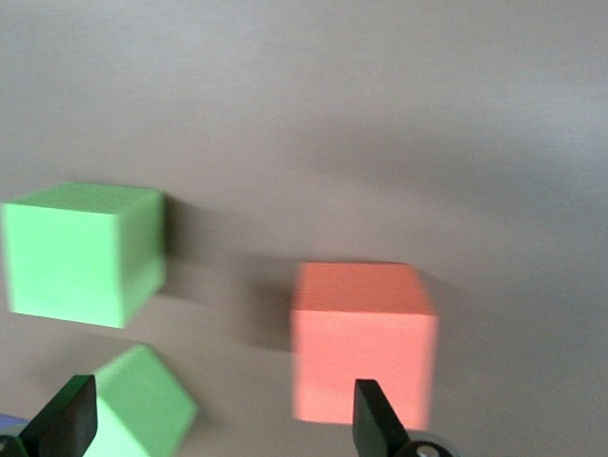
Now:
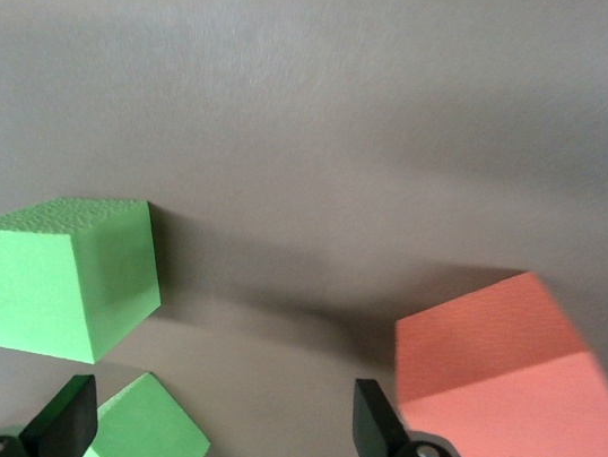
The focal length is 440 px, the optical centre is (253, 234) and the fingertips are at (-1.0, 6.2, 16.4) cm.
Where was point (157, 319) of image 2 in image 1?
[157, 295]
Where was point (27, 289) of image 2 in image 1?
[62, 260]
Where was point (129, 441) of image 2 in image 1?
[132, 402]
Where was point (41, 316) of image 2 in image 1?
[72, 285]
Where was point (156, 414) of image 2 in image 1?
[152, 380]
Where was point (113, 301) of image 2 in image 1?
[134, 275]
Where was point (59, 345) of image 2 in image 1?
[86, 312]
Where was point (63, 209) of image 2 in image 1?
[90, 192]
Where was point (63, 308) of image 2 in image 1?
[96, 278]
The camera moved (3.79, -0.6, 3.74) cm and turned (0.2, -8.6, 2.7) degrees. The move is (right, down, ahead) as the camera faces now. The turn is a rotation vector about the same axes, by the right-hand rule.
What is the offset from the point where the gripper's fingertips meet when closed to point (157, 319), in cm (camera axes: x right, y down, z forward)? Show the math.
Same point in image 1: (157, 295)
Lens distortion: small
Without the rotation = (157, 295) rotated by (-0.2, 8.6, -2.7) degrees = (227, 298)
Disparity in x = 227 - 157 = 70 px
Pixels from centre = 227 - 253 = -26 px
Depth = (focal length · move right - pixels from centre · move ahead) / disparity = (440 · 3.79 - (-26) · 3.74) / 70 = (1667.6 - (-97.24)) / 70 = 1764.84 / 70 = 25.2 cm
Right of the camera = (x - centre x) · depth / focal length = (157 - 253) · 25.2 / 440 = -5.5 cm
Down from the camera = (y - centre y) · depth / focal length = (319 - 234) · 25.2 / 440 = 4.9 cm
Offset = (right, down, depth) - fingertips = (-5.5, 4.9, 25.2) - (-1.0, 6.2, 16.4) = (-4.5, -1.3, 8.8) cm
Is that point where the fingertips would close? no
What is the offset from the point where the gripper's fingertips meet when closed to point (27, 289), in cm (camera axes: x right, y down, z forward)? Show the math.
Same point in image 1: (62, 260)
Lens distortion: small
Without the rotation = (62, 260) rotated by (-0.2, 8.6, -2.7) degrees = (138, 267)
Disparity in x = 138 - 27 = 111 px
Pixels from centre = 138 - 253 = -115 px
Depth = (focal length · move right - pixels from centre · move ahead) / disparity = (440 · 3.79 - (-115) · 3.74) / 111 = (1667.6 - (-430.1)) / 111 = 2097.7 / 111 = 18.9 cm
Right of the camera = (x - centre x) · depth / focal length = (27 - 253) · 18.9 / 440 = -9.7 cm
Down from the camera = (y - centre y) · depth / focal length = (289 - 234) · 18.9 / 440 = 2.4 cm
Offset = (right, down, depth) - fingertips = (-9.7, 2.4, 18.9) - (-1.0, 6.2, 16.4) = (-8.7, -3.8, 2.5) cm
Is that point where the fingertips would close? no
